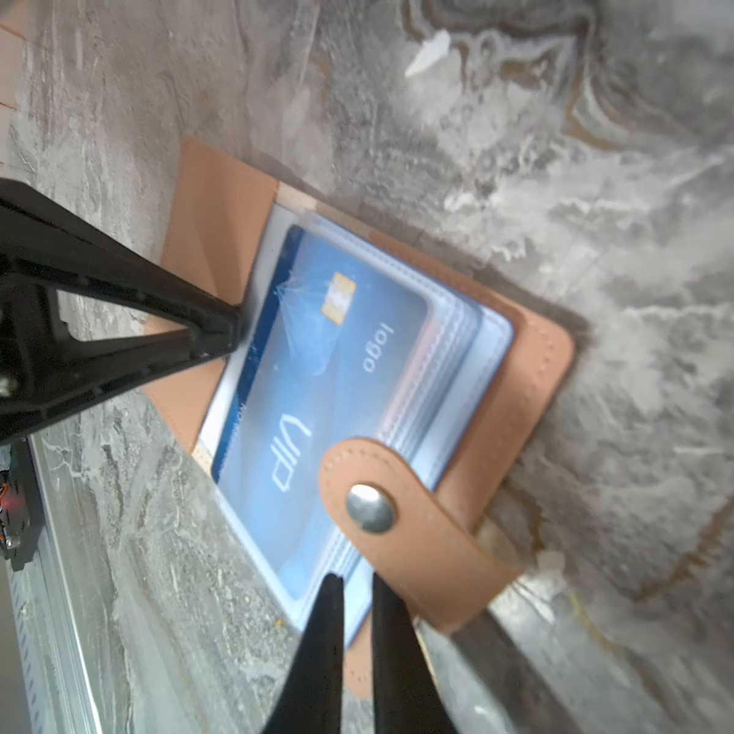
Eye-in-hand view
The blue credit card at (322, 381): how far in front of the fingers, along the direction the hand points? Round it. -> 4 cm in the pointing direction.
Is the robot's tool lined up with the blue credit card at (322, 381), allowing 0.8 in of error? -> No
